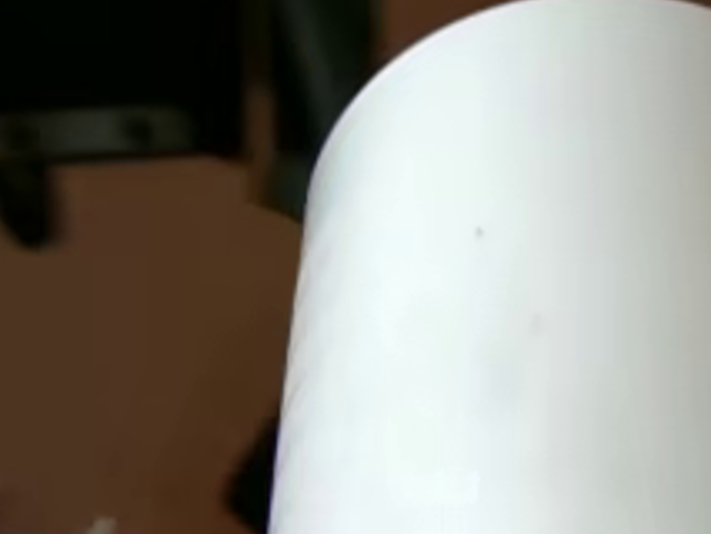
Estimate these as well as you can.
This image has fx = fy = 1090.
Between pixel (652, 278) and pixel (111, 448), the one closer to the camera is pixel (652, 278).
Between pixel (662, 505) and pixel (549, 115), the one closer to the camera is pixel (662, 505).
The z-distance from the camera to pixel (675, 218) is eighty-five millimetres.
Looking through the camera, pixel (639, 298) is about eighty-one millimetres away.
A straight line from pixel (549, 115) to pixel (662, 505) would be thirty-eight millimetres long.
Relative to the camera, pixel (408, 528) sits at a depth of seventy-seven millimetres.
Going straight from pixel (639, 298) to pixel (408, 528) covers twenty-four millimetres.
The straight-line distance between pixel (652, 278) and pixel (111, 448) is seven hundred ninety-seven millimetres.
